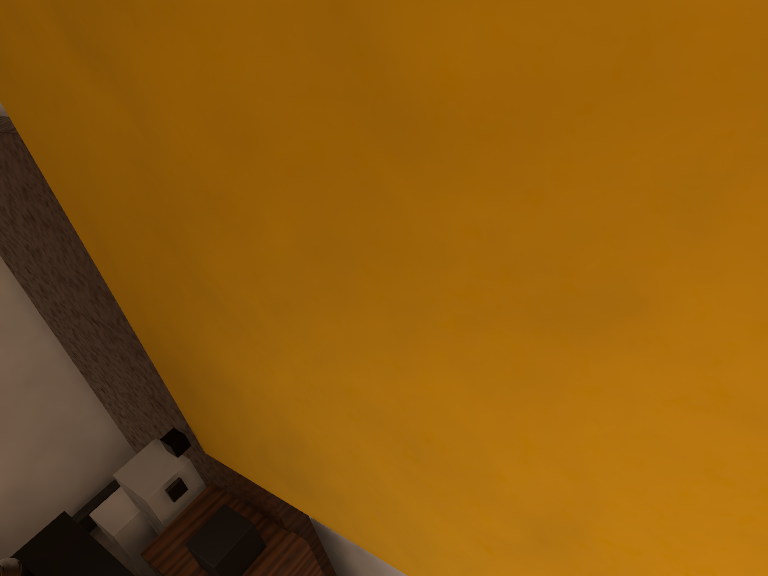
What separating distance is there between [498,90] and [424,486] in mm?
963

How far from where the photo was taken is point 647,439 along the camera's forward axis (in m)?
0.822

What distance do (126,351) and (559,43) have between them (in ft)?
6.748

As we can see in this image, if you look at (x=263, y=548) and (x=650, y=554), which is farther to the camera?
(x=263, y=548)

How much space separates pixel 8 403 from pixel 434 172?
3072 mm

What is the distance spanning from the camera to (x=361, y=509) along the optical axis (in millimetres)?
1647

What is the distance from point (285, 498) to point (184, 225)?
3.776 feet

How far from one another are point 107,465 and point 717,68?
12.459 feet

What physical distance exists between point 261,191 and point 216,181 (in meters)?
0.129

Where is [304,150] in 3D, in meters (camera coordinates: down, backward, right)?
(-0.219, -0.908, -0.126)

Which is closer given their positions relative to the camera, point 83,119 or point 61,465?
point 83,119

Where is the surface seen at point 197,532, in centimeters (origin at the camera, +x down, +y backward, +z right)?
(93.5, -218.5, -71.3)

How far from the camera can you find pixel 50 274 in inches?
87.40

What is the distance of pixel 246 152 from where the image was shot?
100.2 cm

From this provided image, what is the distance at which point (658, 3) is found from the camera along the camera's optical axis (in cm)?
51.1

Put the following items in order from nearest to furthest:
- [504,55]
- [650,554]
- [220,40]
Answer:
[504,55] → [220,40] → [650,554]

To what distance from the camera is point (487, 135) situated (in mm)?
693

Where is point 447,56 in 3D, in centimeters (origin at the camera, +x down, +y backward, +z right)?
(-27.0, -66.5, 7.4)

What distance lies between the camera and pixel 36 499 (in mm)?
3182

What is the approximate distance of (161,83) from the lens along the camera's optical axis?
40.80 inches

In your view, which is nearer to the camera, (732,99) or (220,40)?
(732,99)

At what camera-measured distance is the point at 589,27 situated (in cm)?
55.7

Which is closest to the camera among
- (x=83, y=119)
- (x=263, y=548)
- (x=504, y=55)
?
(x=504, y=55)
